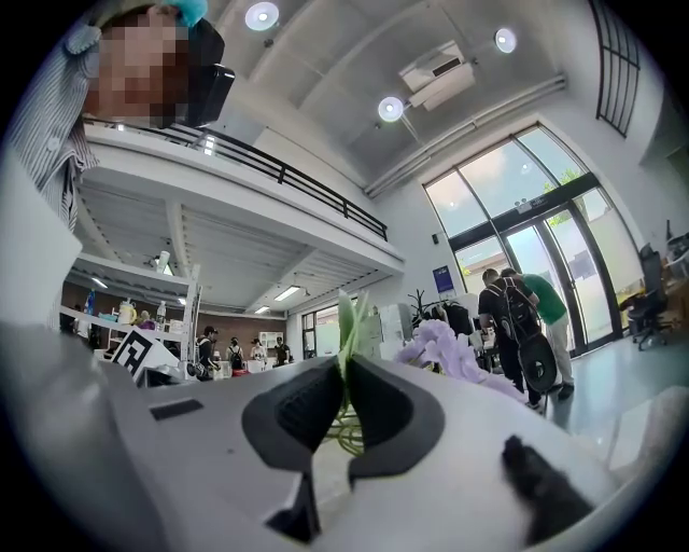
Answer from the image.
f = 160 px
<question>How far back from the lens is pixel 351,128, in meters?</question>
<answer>The camera is 3.363 m from pixel 351,128.</answer>
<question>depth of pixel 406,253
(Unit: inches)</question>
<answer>Depth: 135.2 in.</answer>
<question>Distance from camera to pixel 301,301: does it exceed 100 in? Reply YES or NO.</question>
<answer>YES.</answer>
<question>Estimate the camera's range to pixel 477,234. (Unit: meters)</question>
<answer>2.608 m or so.</answer>
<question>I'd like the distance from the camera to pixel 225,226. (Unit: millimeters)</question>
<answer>The depth is 1951 mm.</answer>
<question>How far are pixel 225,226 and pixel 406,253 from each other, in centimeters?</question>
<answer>It's about 338.1 cm.</answer>
